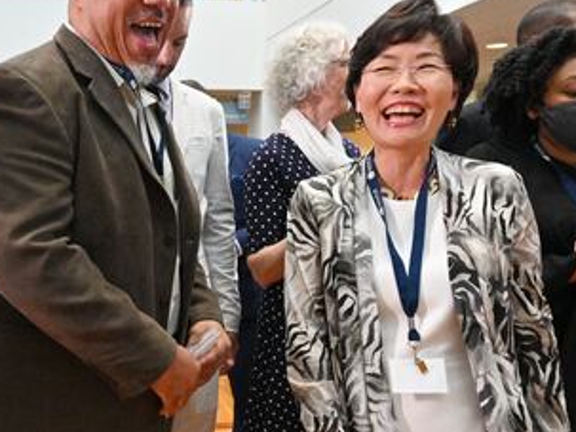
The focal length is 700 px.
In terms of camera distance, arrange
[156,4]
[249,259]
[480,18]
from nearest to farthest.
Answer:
[156,4]
[249,259]
[480,18]

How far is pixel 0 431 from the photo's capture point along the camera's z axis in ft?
3.82

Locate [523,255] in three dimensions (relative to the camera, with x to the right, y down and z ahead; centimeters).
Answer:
(45, 8, 143)

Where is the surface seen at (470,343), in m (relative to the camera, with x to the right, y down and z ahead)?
(0.33, 0.23, 1.35)

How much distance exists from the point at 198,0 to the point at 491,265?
1020 cm

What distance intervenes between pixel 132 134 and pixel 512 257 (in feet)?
2.51

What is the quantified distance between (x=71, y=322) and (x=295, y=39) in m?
1.28

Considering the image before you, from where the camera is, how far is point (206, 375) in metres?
1.33

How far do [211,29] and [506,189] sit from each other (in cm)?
1002

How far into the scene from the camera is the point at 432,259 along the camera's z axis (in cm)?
141

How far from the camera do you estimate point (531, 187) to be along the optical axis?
1738mm

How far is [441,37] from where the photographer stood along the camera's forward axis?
1.44 metres

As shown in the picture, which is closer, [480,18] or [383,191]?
[383,191]

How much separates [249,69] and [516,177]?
9954mm

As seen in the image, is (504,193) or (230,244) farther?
(230,244)

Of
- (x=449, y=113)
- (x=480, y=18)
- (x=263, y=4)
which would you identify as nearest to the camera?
(x=449, y=113)

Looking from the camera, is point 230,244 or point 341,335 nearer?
point 341,335

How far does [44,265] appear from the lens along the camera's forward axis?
105cm

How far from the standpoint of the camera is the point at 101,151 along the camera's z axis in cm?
120

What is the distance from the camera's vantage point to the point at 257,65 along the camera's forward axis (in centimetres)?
1117

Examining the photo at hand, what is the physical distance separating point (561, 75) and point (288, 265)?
800 millimetres

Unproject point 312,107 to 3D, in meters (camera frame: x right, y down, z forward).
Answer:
(0.07, -0.32, 2.08)

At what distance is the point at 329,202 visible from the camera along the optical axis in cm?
142
